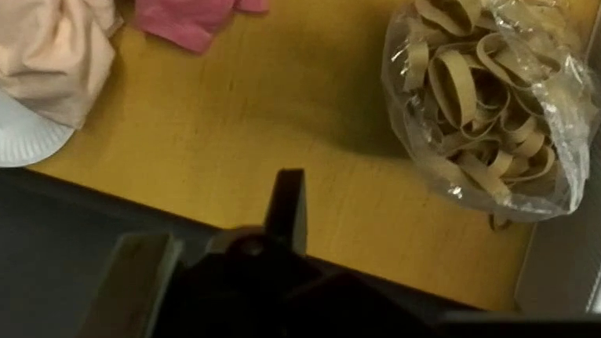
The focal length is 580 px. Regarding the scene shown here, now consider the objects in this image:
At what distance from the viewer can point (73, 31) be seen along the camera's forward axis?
0.512 metres

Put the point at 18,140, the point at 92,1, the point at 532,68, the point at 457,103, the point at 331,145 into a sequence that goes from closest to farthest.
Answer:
the point at 532,68, the point at 457,103, the point at 92,1, the point at 331,145, the point at 18,140

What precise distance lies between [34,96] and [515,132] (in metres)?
0.413

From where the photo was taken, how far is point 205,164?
61.6cm

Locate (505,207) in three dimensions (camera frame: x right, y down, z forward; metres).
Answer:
(0.145, 0.027, 0.398)

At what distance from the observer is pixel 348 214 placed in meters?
0.603

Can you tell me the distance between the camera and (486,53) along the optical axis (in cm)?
34.6

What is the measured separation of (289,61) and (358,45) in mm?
69

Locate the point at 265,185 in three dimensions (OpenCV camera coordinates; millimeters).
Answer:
(-35, 17, 611)

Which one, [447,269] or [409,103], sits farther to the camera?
[447,269]

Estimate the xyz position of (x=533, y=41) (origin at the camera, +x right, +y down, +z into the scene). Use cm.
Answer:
(14.5, -7.9, 34.0)

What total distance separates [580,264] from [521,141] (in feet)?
0.419

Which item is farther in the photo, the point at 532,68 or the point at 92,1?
the point at 92,1

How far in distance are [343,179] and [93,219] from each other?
0.951 ft

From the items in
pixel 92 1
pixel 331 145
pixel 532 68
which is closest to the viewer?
pixel 532 68

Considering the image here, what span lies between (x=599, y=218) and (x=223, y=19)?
0.359 meters

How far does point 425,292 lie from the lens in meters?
0.623

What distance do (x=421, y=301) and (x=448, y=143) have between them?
0.287 m

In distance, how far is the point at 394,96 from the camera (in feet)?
1.266

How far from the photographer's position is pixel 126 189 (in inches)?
25.67

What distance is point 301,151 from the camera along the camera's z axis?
22.98 inches

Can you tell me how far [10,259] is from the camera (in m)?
0.667

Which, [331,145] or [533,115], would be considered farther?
[331,145]
